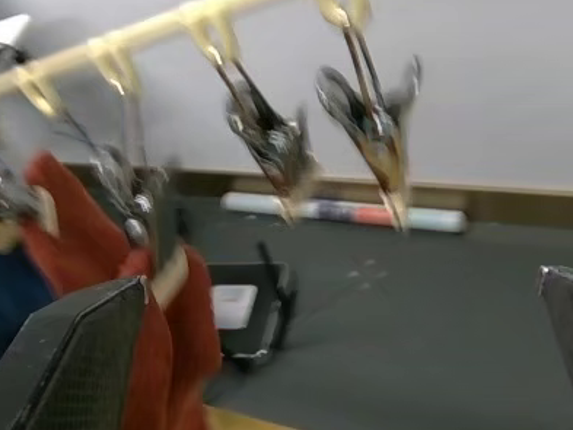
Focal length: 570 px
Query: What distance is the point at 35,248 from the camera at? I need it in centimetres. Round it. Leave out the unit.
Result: 24
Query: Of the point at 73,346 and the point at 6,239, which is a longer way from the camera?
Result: point at 6,239
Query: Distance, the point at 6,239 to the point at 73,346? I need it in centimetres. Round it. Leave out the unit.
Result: 20
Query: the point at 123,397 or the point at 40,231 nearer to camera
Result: point at 123,397
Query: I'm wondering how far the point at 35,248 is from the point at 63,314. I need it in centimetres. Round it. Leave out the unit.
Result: 17
